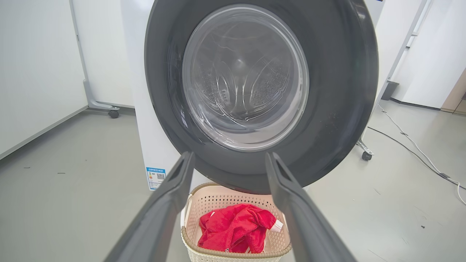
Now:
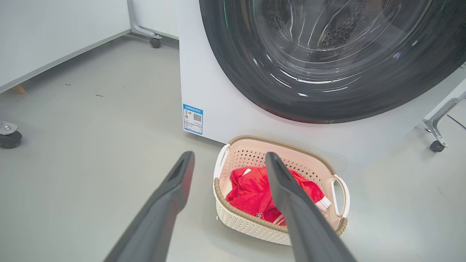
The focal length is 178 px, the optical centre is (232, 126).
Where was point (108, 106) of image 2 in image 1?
[70, 182]
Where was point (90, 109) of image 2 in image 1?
[52, 189]
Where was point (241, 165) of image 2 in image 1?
[207, 210]
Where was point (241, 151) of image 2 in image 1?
[204, 198]
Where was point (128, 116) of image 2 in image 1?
[92, 189]
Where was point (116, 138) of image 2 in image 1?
[81, 213]
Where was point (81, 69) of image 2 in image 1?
[39, 151]
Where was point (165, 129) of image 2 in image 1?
[131, 194]
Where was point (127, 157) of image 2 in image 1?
[95, 229]
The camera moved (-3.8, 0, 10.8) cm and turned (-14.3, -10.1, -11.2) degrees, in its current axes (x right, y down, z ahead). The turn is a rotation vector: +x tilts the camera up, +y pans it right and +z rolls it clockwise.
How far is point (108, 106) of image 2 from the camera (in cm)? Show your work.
Same point in image 1: (70, 182)
Lens distortion: too large to triangulate
Depth: about 58.2 cm
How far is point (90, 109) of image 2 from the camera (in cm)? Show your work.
Same point in image 1: (52, 189)
Lens distortion: too large to triangulate
Depth: about 55.6 cm
